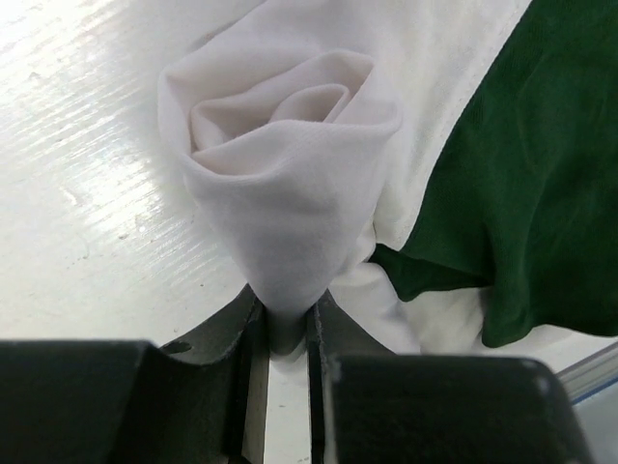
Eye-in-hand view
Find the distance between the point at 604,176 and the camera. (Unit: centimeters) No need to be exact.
It's roughly 18 cm from the lens.
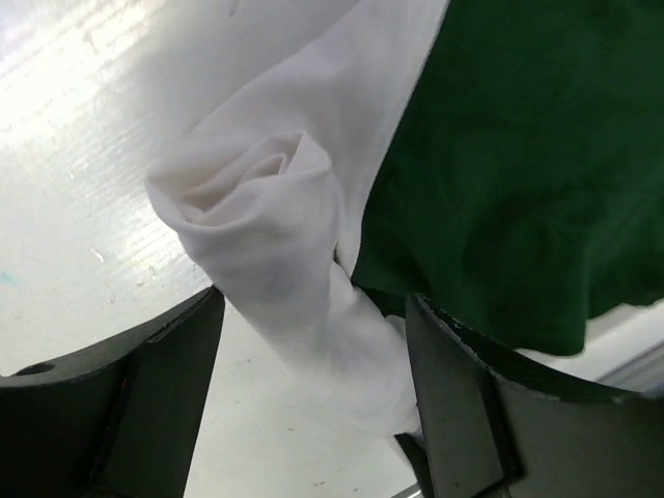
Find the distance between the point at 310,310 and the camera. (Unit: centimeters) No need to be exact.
It's roughly 17 cm from the lens.
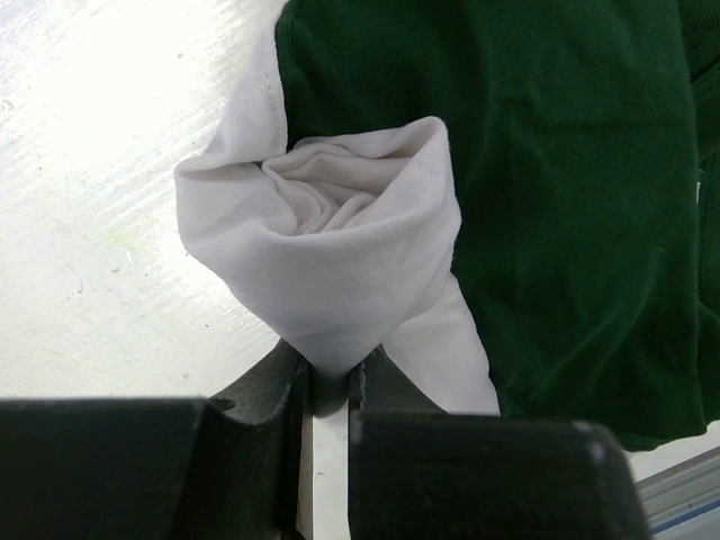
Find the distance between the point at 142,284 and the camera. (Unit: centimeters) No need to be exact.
It's roughly 16 cm from the lens.
